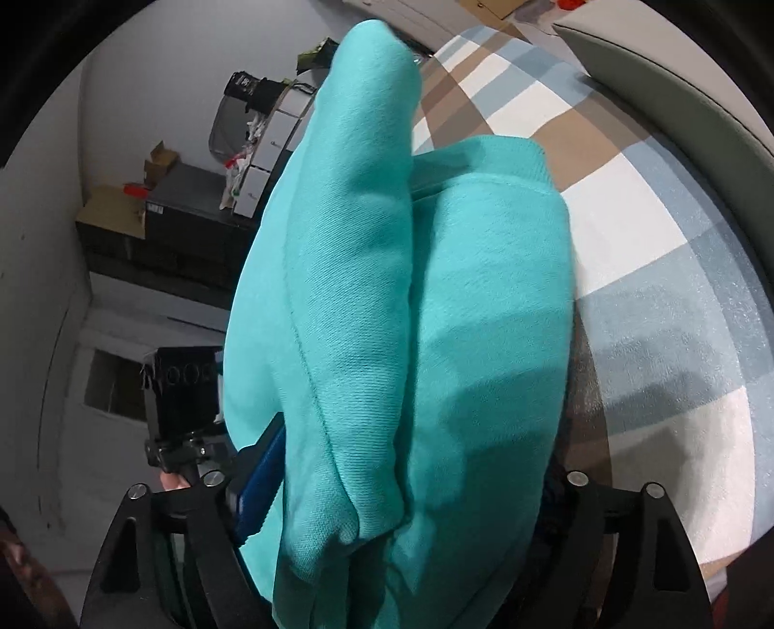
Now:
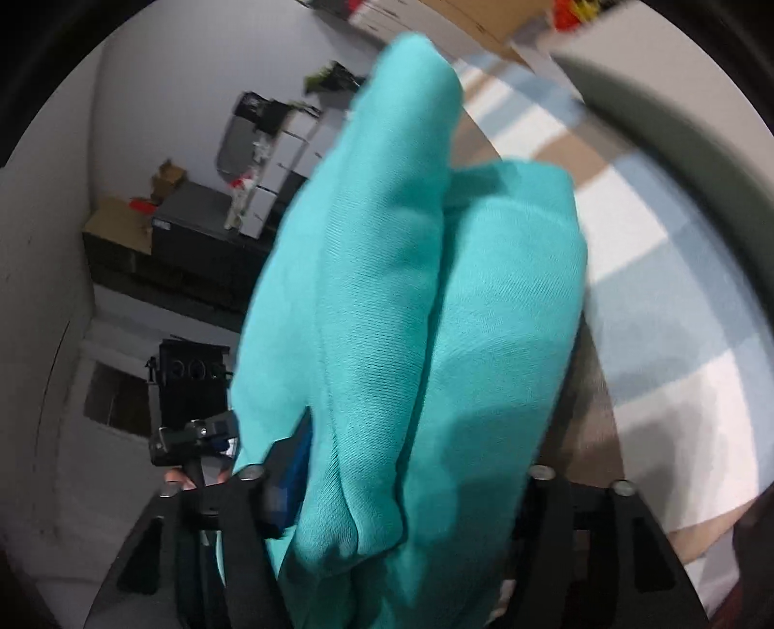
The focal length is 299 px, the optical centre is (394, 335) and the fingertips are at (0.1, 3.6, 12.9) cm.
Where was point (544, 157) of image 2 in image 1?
[542, 139]
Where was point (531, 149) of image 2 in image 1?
[530, 126]
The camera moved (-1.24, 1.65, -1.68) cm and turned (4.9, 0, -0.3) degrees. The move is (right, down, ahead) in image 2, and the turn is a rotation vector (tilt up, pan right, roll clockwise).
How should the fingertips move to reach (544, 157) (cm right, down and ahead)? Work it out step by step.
Match in image 1: (542, 139)
Lens distortion: too large to triangulate
Depth by eye ≈ 16.2 cm
Right of the camera ≈ 10.5 cm
Down from the camera ≈ -12.4 cm
From the fingertips = (right, down, depth) − fingertips = (10.5, -12.4, 16.2) − (0.1, 3.6, 12.9) = (10.4, -16.0, 3.3) cm
Would closing now pinch that exact spot? no
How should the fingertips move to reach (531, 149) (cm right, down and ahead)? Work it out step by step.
Match in image 1: (530, 126)
Lens distortion: too large to triangulate
Depth by eye ≈ 17.3 cm
Right of the camera ≈ 10.2 cm
Down from the camera ≈ -13.8 cm
From the fingertips = (right, down, depth) − fingertips = (10.2, -13.8, 17.3) − (0.1, 3.6, 12.9) = (10.1, -17.4, 4.4) cm
Would closing now pinch that exact spot? no
